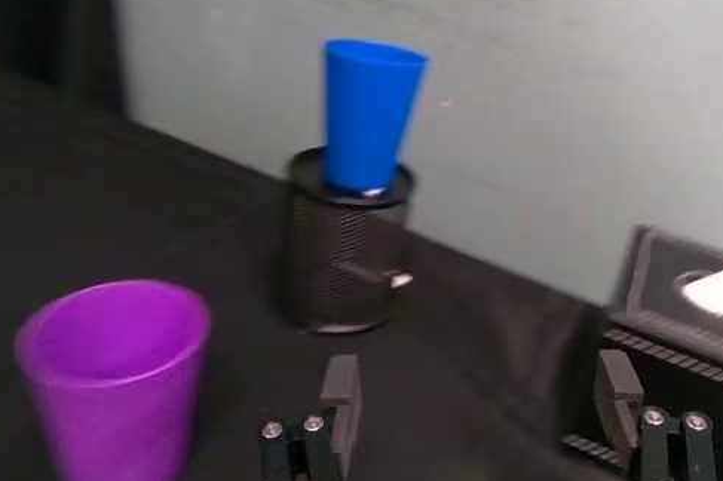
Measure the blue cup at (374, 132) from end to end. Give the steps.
Real size ≈ 9.4 cm
Endpoints: (374, 189), (376, 42)
Size in the image = √((376 − 374)² + (189 − 42)²) = 147 px
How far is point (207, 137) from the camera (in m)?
0.979
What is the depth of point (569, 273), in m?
0.764
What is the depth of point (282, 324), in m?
0.377
